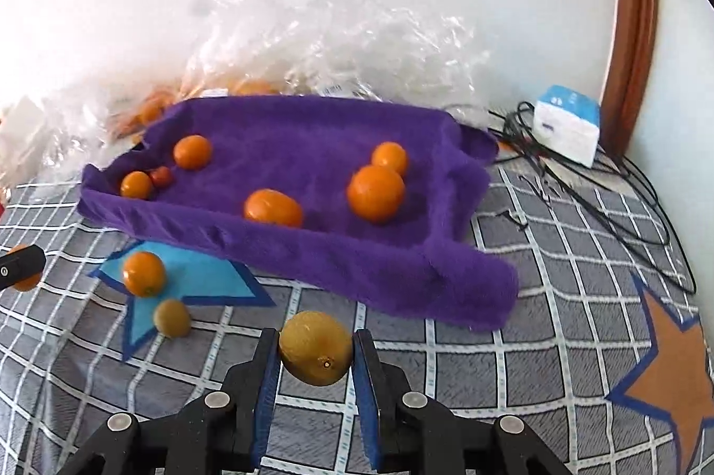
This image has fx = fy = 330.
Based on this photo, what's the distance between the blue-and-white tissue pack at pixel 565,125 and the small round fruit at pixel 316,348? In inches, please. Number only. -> 14.9
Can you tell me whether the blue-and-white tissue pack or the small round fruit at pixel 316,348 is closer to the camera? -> small round fruit
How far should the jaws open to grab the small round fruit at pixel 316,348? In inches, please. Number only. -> 1.0
